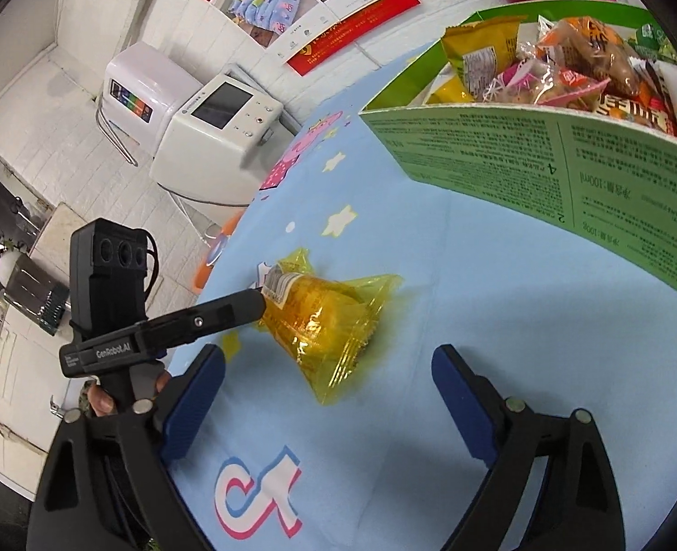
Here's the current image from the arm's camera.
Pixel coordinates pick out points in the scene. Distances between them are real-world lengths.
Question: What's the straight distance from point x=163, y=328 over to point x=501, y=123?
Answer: I'd say 17.8 centimetres.

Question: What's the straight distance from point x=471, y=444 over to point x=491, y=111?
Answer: I'd say 11.9 centimetres.

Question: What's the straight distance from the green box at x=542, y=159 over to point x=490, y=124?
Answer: I'd say 2.6 centimetres.

